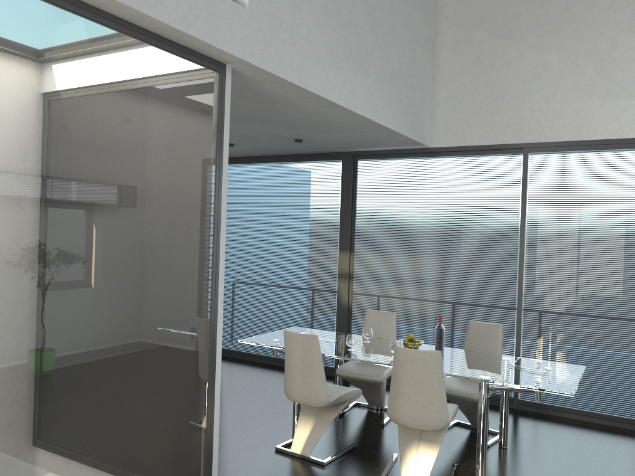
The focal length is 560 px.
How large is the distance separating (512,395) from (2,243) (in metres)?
5.03

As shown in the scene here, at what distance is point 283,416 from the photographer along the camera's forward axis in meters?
5.15

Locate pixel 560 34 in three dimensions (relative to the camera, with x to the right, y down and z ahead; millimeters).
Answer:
(2390, -2004, 5488)

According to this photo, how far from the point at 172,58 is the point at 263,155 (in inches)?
170

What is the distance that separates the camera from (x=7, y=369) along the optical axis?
2.24 metres

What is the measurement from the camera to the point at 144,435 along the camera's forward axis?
2883 mm

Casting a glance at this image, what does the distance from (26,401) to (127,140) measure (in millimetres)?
1261

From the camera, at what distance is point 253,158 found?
24.1 feet

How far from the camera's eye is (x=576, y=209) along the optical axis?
17.7 ft

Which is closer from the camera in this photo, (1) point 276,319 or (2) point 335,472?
(2) point 335,472

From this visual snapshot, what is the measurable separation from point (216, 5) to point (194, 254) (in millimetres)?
1366

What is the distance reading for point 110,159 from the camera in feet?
8.64

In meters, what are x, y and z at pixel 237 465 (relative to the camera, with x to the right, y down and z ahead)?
(-0.58, 1.65, 4.05)

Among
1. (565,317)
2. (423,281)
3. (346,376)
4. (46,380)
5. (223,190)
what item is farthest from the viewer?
(423,281)

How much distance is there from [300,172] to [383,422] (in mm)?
3271

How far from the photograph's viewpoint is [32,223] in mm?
2311

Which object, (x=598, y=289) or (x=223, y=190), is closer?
(x=223, y=190)

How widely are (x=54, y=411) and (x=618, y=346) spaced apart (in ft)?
15.9

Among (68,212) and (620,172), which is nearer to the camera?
(68,212)

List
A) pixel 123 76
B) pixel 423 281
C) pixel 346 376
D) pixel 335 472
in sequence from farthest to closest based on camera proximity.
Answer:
pixel 423 281 → pixel 346 376 → pixel 335 472 → pixel 123 76

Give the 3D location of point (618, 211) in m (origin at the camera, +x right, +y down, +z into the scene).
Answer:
(2.82, -0.25, 5.22)

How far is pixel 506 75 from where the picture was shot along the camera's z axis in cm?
574

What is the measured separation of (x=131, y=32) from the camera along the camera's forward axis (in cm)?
271
